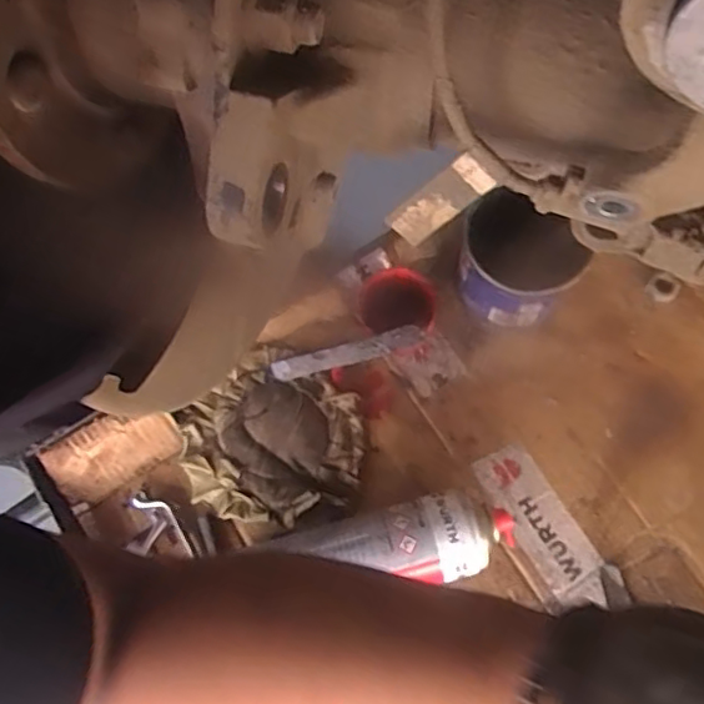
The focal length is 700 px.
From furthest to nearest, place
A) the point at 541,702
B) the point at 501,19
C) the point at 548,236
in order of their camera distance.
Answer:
1. the point at 548,236
2. the point at 541,702
3. the point at 501,19

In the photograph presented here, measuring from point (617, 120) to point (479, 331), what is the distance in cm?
40.2

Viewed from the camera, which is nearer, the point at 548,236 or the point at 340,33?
the point at 340,33

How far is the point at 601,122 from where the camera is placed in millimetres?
229

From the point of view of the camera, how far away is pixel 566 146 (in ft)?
0.794

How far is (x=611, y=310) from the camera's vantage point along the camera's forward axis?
618 mm

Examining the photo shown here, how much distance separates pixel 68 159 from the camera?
0.937 feet

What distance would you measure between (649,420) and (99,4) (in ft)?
1.691

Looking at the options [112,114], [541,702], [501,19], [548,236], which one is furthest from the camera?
[548,236]

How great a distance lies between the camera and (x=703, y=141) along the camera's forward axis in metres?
0.174

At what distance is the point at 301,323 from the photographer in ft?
2.041

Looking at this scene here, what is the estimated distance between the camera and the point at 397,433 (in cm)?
59.9

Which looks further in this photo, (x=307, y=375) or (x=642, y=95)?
(x=307, y=375)

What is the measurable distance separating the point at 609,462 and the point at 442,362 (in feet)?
0.528

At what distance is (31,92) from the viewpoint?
254 mm

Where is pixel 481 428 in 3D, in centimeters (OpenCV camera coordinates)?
(10.9, 6.5, 59.4)

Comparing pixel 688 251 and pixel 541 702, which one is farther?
pixel 541 702

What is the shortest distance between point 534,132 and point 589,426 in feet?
1.304

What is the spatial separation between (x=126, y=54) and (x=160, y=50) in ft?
0.179

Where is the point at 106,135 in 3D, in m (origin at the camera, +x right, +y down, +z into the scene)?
(-0.106, -0.094, 0.304)

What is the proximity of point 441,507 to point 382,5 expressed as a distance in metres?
0.384

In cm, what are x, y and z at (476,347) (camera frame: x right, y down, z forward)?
(10.9, -0.4, 61.8)

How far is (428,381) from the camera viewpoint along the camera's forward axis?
0.612m
